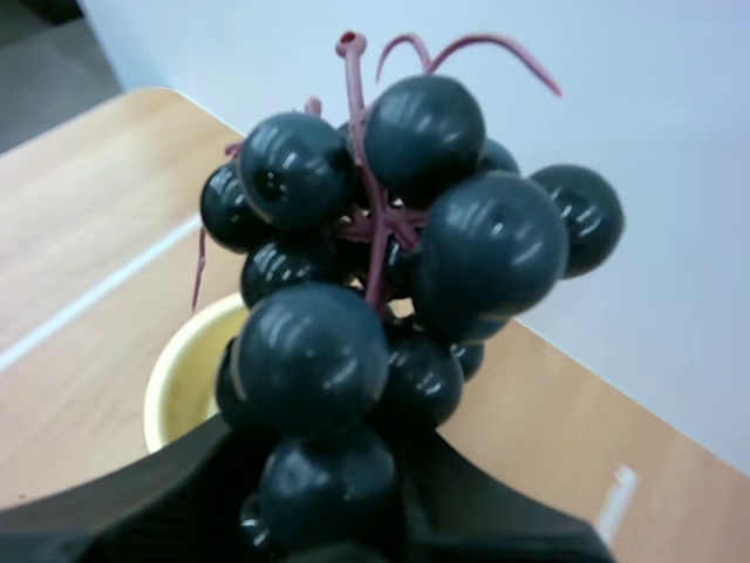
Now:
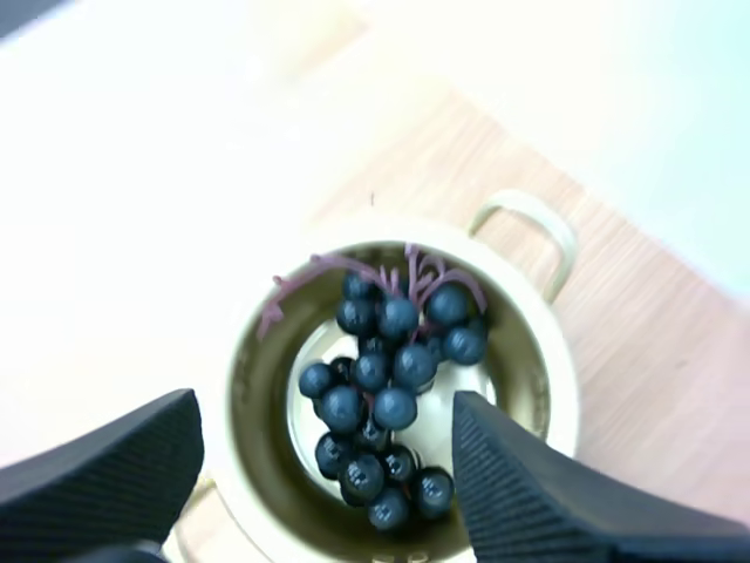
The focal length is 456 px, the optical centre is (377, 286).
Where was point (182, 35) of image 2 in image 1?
[112, 159]
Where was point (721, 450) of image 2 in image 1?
[520, 424]
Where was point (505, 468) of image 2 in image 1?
on the gripper
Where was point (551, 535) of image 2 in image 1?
on the gripper
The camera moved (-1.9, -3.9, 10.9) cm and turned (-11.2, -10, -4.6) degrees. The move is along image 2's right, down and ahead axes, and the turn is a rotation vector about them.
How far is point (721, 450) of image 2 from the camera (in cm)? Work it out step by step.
Match in image 1: (520, 424)
Lens distortion: small
With the camera's turn undone = (520, 424) rotated by (11.2, 10, 4.6) degrees = (596, 351)
Shift in x = 596 - 721 = -125 px
Pixels from centre = 596 - 377 = 219 px
Depth = (focal length × move right - pixels from centre × move ahead) / shift = (456 × (-1.9) - 219 × 10.9) / (-125) = (-866.4 - 2387.1) / (-125) = -3253.5 / (-125) = 26.0 cm
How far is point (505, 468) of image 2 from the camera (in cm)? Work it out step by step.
Match in image 1: it moves with the camera, so can't triangulate
Estimated depth ≈ 8.1 cm
